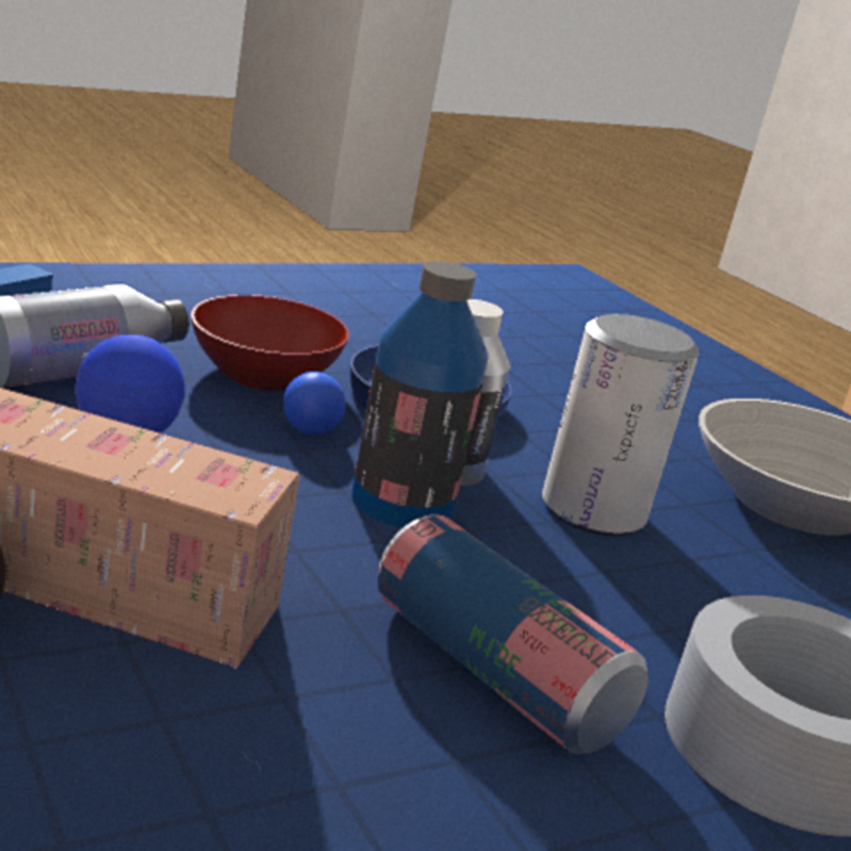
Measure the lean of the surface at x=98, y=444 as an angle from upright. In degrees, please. 90°.
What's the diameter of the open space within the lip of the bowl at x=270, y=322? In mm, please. 111 mm.
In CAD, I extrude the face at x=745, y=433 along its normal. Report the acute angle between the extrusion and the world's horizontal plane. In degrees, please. 40°.
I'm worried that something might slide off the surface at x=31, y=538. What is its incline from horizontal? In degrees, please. 90°.
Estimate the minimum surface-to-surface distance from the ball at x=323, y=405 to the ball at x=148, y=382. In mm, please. 71 mm.
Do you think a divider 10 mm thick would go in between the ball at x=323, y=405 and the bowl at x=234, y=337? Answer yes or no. Yes.
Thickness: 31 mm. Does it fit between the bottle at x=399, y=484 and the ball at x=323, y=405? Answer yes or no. Yes.
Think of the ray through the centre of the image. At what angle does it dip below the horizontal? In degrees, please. 24°.
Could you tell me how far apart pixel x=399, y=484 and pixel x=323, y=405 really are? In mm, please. 104 mm.
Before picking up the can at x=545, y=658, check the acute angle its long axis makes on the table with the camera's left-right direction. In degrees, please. 48°.
